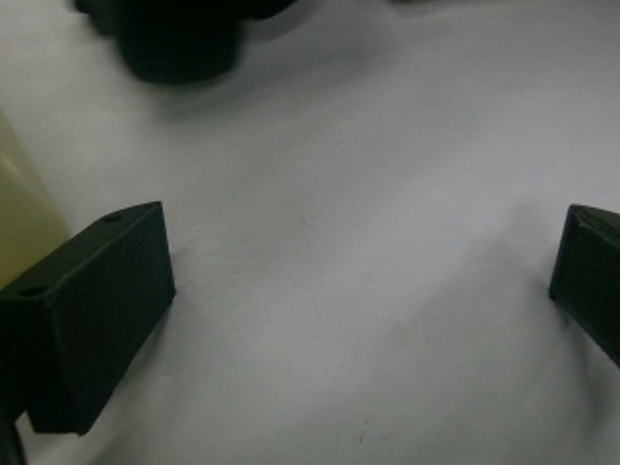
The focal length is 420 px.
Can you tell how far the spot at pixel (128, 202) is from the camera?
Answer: 111 mm
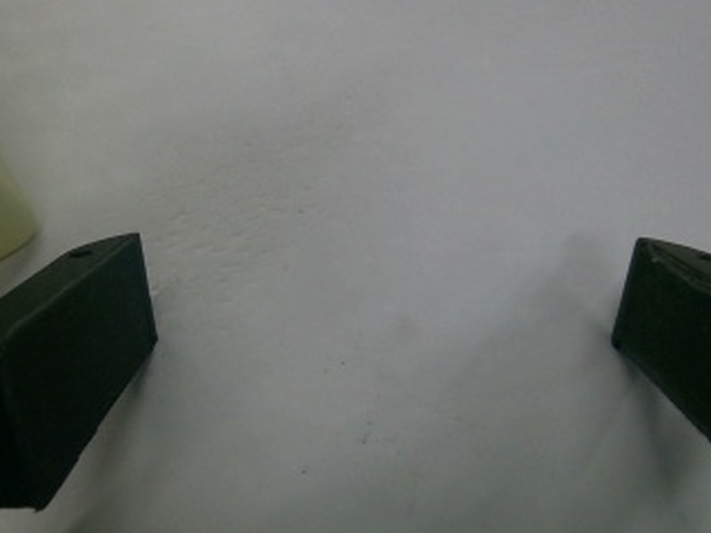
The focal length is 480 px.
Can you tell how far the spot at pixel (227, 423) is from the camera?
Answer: 90 mm
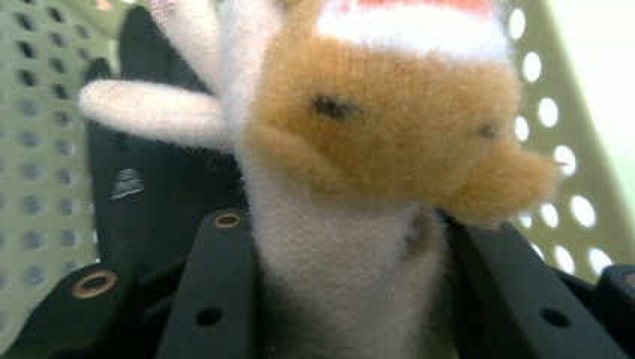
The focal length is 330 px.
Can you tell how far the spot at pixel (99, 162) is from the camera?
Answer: 162 mm
